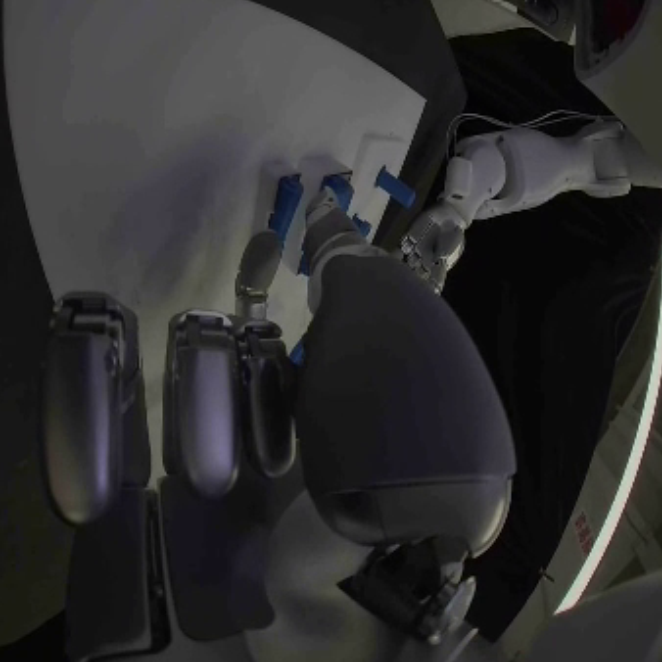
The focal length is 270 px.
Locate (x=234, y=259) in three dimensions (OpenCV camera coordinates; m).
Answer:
(-0.061, -0.036, 0.156)

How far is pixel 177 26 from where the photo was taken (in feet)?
0.18

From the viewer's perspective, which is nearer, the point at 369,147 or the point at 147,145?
the point at 147,145

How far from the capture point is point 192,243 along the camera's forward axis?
4.75 inches

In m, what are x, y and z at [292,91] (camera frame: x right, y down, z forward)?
(-0.018, -0.105, 0.119)

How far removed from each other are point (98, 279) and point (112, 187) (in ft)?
0.11

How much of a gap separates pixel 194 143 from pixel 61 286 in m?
0.07

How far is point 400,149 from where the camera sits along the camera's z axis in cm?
29.8

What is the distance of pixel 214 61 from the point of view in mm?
76

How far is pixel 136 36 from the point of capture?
4.7 cm

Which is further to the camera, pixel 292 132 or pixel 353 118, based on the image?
pixel 353 118

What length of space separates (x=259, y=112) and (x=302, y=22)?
0.05m

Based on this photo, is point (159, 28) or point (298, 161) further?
point (298, 161)

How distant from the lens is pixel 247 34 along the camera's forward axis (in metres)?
0.08

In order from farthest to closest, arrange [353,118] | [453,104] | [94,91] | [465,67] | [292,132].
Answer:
1. [465,67]
2. [453,104]
3. [353,118]
4. [292,132]
5. [94,91]

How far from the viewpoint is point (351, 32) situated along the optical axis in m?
0.12

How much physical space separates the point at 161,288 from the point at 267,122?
9.1 cm

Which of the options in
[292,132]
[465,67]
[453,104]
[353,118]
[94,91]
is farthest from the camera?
[465,67]

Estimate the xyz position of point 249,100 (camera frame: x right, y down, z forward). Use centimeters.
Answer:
(-3.6, -8.7, 10.1)

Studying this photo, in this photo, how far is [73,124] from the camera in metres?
0.05

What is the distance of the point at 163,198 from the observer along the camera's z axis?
0.09 meters

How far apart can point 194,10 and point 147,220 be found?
72 millimetres
